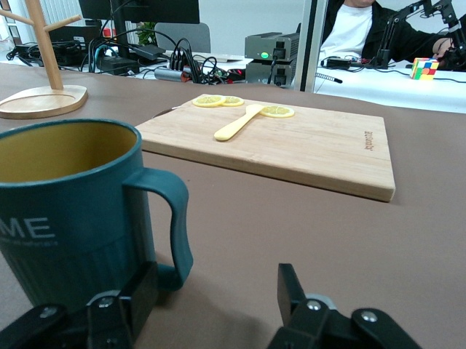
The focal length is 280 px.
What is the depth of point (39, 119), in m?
0.47
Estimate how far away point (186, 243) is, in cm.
15.9
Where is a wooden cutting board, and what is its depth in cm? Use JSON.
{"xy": [328, 148], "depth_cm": 34.5}
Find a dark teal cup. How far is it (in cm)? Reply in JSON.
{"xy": [65, 217], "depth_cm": 11.9}
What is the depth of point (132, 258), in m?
0.15
